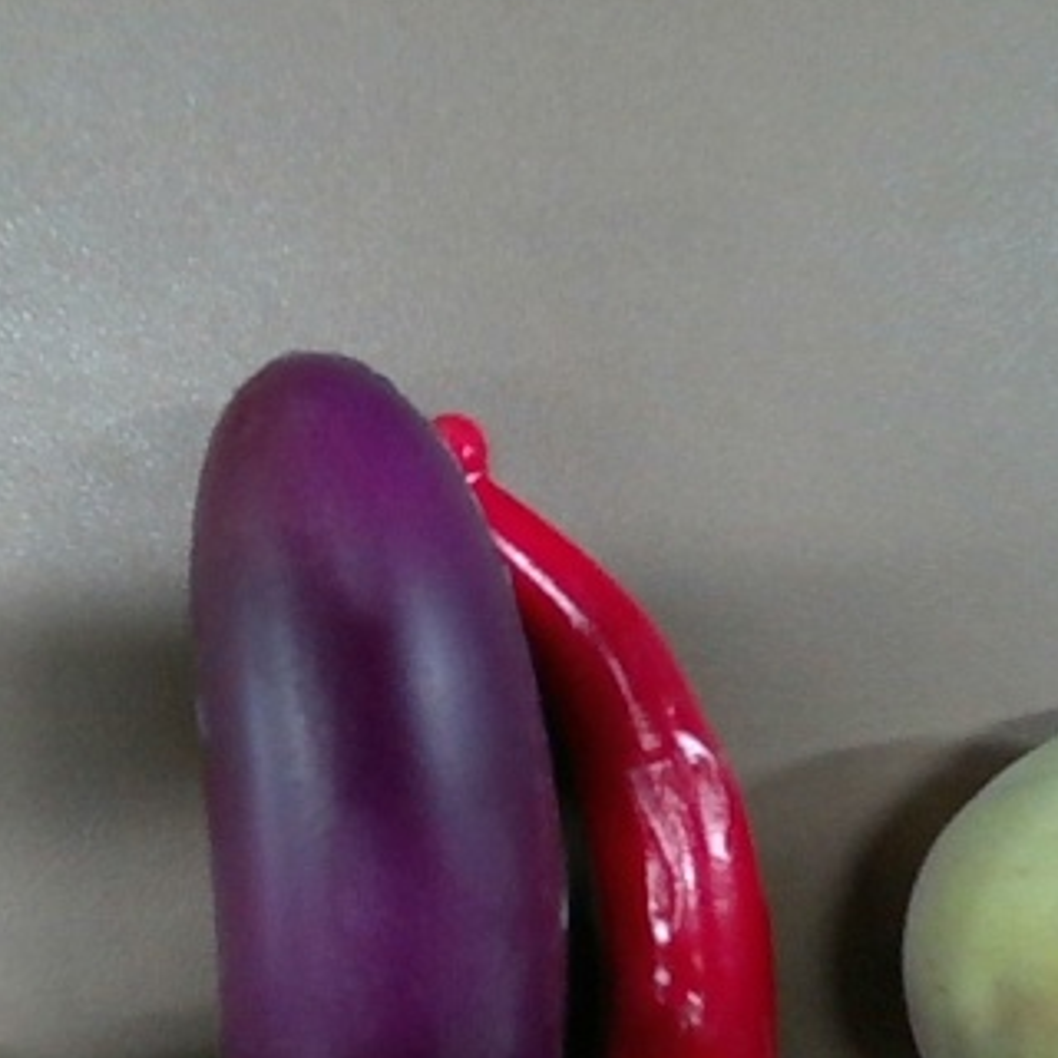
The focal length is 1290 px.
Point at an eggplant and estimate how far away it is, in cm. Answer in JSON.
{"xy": [368, 705], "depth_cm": 11.9}
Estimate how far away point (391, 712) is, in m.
0.119
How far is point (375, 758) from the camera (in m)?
0.119
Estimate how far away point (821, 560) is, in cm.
18.0
